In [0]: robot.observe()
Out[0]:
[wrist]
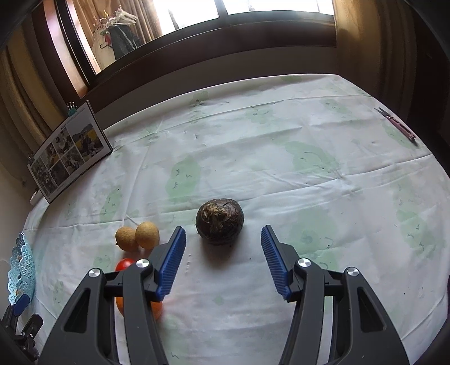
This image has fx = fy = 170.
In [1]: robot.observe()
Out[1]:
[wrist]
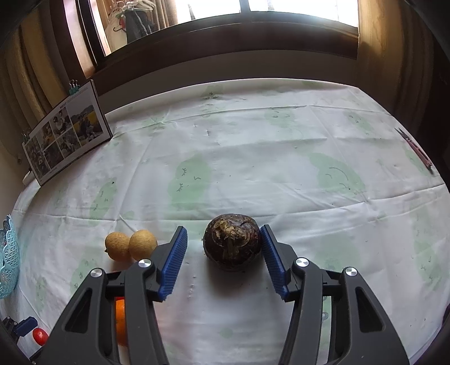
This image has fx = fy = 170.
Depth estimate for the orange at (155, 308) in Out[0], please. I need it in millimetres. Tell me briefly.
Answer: Around 100 mm.
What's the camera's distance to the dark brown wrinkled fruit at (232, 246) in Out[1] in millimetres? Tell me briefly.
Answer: Somewhere near 100 mm.
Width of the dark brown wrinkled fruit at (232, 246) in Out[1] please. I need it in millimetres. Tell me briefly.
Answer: Somewhere near 38 mm.
